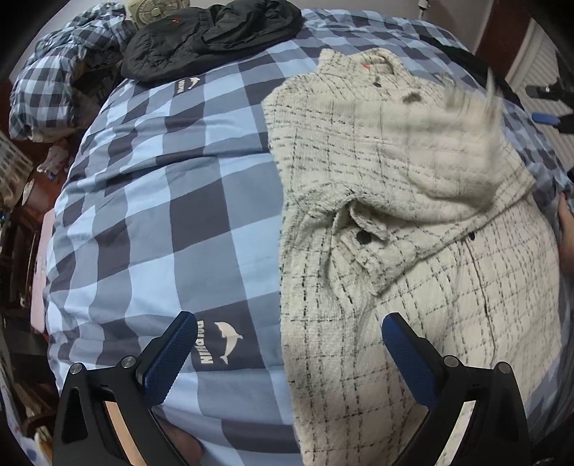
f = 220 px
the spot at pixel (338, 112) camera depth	24 centimetres
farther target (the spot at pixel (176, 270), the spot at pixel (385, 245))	the spot at pixel (176, 270)
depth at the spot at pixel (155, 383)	6 centimetres
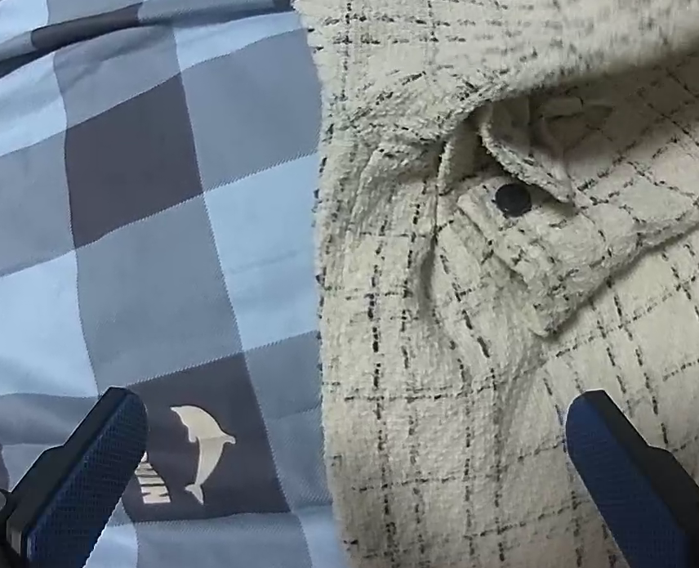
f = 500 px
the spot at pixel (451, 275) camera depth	21 centimetres
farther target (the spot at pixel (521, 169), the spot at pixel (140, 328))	the spot at pixel (140, 328)
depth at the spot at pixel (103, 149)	25 centimetres
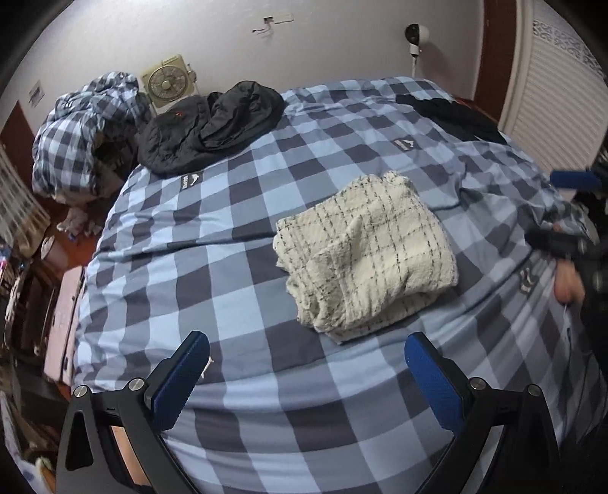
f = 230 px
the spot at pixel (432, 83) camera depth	83 centimetres
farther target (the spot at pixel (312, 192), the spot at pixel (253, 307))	the spot at pixel (312, 192)
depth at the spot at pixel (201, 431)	28 centimetres
